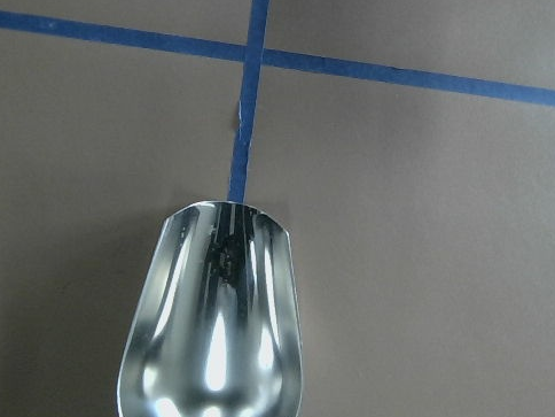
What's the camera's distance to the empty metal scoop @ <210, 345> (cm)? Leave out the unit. 29.7
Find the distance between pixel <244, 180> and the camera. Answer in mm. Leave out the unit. 321
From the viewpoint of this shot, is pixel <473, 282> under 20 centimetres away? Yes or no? no
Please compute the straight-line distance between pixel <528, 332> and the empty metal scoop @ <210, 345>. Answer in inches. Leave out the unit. 7.9
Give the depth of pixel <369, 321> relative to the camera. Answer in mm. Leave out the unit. 331
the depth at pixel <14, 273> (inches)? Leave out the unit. 12.3
